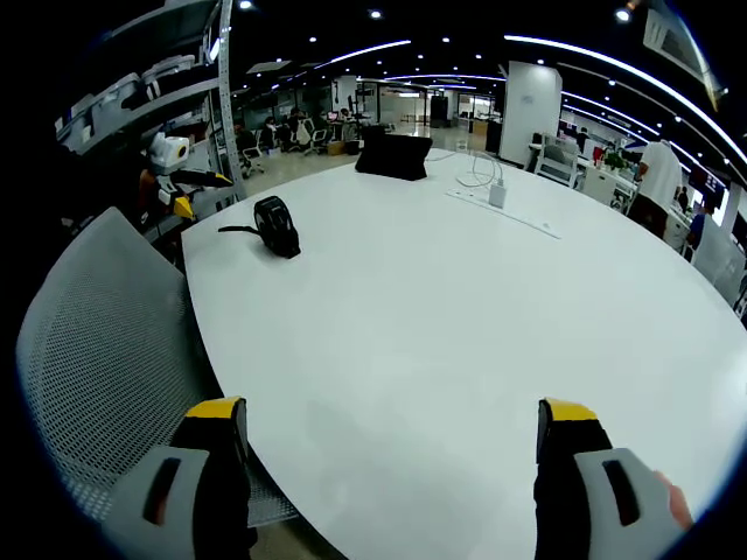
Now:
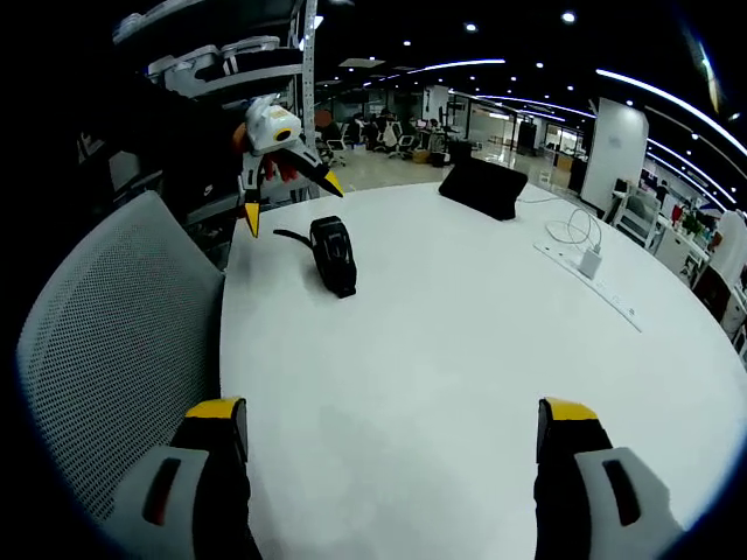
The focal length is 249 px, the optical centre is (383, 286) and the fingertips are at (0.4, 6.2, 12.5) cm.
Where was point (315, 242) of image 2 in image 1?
[261, 219]
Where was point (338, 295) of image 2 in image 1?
[287, 257]
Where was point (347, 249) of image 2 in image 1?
[287, 218]
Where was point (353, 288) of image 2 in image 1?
[298, 248]
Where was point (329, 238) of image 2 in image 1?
[272, 211]
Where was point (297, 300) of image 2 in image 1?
[252, 275]
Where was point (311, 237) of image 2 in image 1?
[255, 219]
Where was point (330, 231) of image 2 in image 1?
[272, 205]
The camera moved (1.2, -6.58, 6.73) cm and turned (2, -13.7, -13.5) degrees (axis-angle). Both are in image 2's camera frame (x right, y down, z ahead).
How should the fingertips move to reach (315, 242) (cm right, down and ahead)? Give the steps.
Match in image 1: (261, 219)
Lens distortion: too large to triangulate
Depth ~ 30.7 cm
Right of the camera ~ -8.7 cm
Down from the camera ~ -5.7 cm
From the fingertips = (right, down, depth) - fingertips = (-8.7, -5.7, 30.7) - (0.4, 6.2, 12.5) = (-9.1, -11.9, 18.2) cm
Is that point where the fingertips would close? no
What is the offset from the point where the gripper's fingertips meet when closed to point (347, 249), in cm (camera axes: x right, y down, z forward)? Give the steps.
Match in image 1: (287, 218)
Lens distortion: too large to triangulate
Depth ~ 30.8 cm
Right of the camera ~ -4.6 cm
Down from the camera ~ -4.7 cm
From the fingertips = (right, down, depth) - fingertips = (-4.6, -4.7, 30.8) - (0.4, 6.2, 12.5) = (-5.0, -10.9, 18.3) cm
Is that point where the fingertips would close? no
